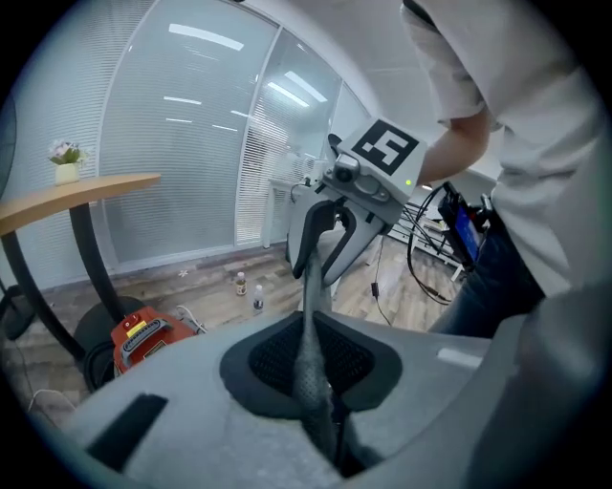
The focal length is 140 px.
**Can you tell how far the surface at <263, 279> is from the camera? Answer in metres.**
I'd estimate 1.14 m.

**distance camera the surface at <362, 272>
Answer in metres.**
The camera is 1.55 m from the surface at <362, 272>.

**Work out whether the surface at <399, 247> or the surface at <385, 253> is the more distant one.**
The surface at <399, 247>.

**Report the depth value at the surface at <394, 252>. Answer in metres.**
The surface at <394, 252> sits about 2.43 m away.

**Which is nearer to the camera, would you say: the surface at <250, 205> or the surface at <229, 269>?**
The surface at <229, 269>, it seems.

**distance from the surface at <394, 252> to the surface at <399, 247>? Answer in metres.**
Straight line: 0.49 m.

